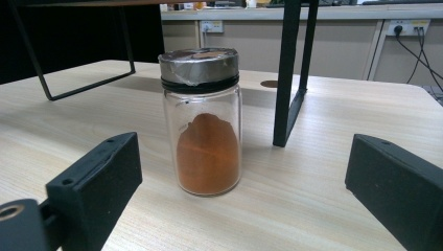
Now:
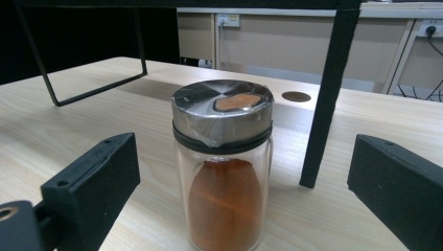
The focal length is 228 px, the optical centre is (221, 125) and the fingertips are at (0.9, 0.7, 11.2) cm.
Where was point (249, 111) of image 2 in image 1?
[217, 58]
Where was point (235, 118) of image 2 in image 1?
[207, 62]
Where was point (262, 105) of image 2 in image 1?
[228, 55]
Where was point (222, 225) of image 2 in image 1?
[204, 165]
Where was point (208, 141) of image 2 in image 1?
[188, 82]
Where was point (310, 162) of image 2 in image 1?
[279, 122]
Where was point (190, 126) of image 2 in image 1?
[174, 71]
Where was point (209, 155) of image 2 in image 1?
[190, 96]
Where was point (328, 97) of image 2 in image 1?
[287, 62]
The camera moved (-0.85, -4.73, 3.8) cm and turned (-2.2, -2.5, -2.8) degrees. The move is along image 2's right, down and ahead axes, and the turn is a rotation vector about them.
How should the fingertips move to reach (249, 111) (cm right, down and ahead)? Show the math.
Match in image 1: (217, 58)
Lens distortion: small
Without the rotation = (217, 58) rotated by (2.2, 2.5, 2.8) degrees = (230, 48)
Shift in y = 48 - 111 = -63 px
Pixels from centre = 48 - 125 = -77 px
Depth = (focal length * move down - pixels from centre * move ahead) / shift = (228 * (-4.73) - (-77) * 3.8) / (-63) = (-1078.44 - (-292.6)) / (-63) = -785.84 / (-63) = 12.5 cm
Right of the camera = (x - centre x) * depth / focal length = (249 - 221) * 12.5 / 228 = 1.5 cm
Down from the camera = (y - centre y) * depth / focal length = (111 - 125) * 12.5 / 228 = -0.8 cm
From the fingertips = (right, down, depth) - fingertips = (1.5, -0.8, 12.5) - (0.9, 0.7, 11.2) = (0.6, -1.5, 1.3) cm
Between the fingers? no
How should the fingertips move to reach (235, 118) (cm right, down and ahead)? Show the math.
Match in image 1: (207, 62)
Lens distortion: small
Without the rotation = (207, 62) rotated by (2.2, 2.5, 2.8) degrees = (220, 52)
Shift in y = 52 - 118 = -66 px
Pixels from centre = 52 - 125 = -73 px
Depth = (focal length * move down - pixels from centre * move ahead) / shift = (228 * (-4.73) - (-73) * 3.8) / (-66) = (-1078.44 - (-277.4)) / (-66) = -801.04 / (-66) = 12.1 cm
Right of the camera = (x - centre x) * depth / focal length = (235 - 221) * 12.1 / 228 = 0.7 cm
Down from the camera = (y - centre y) * depth / focal length = (118 - 125) * 12.1 / 228 = -0.4 cm
From the fingertips = (right, down, depth) - fingertips = (0.7, -0.4, 12.1) - (0.9, 0.7, 11.2) = (-0.2, -1.1, 0.9) cm
Between the fingers? maybe
